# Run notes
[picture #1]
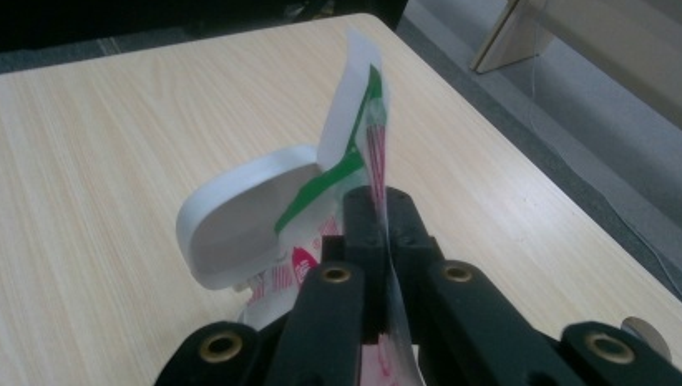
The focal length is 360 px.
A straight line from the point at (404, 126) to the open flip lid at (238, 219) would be 0.327 m long.
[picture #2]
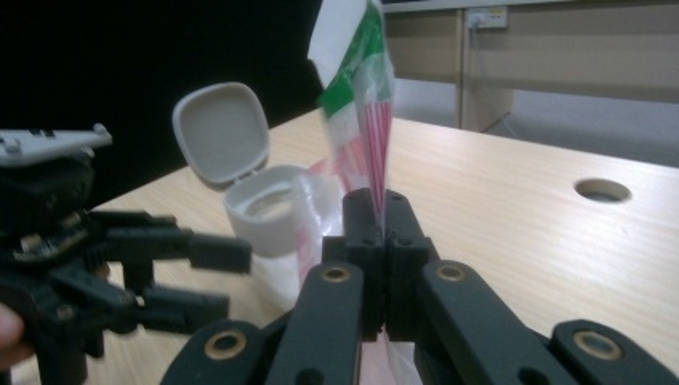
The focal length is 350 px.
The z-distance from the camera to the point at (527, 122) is 1.972 m.
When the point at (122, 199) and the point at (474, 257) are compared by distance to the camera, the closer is the point at (474, 257).
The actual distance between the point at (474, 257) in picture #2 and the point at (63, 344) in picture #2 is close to 0.299 m.
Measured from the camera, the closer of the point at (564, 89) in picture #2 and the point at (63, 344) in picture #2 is the point at (63, 344) in picture #2.
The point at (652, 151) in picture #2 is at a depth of 1.524 m.
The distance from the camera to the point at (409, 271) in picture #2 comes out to 0.077 m.
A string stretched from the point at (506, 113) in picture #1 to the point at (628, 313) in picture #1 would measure 1.384 m.
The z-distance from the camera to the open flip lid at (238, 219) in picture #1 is 0.144 m.
